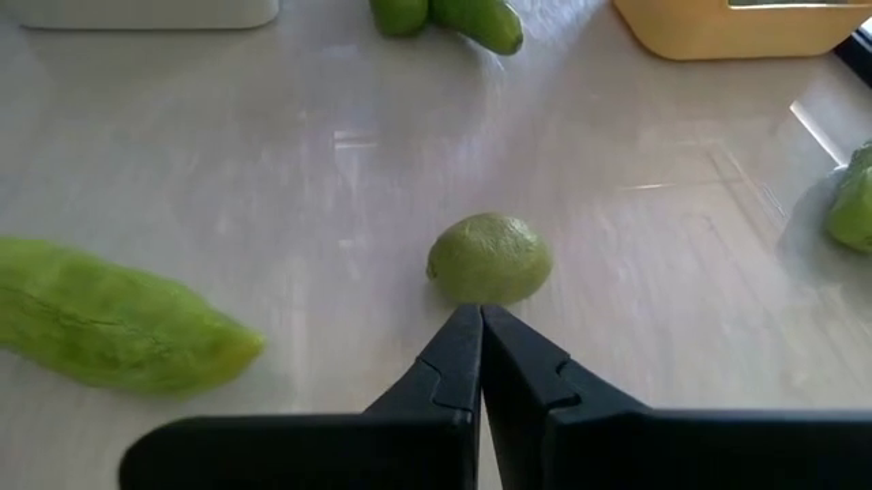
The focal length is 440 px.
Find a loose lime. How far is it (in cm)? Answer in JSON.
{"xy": [489, 256], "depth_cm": 19.7}
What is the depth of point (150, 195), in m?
0.244
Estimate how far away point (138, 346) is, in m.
0.159
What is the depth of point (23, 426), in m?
0.178
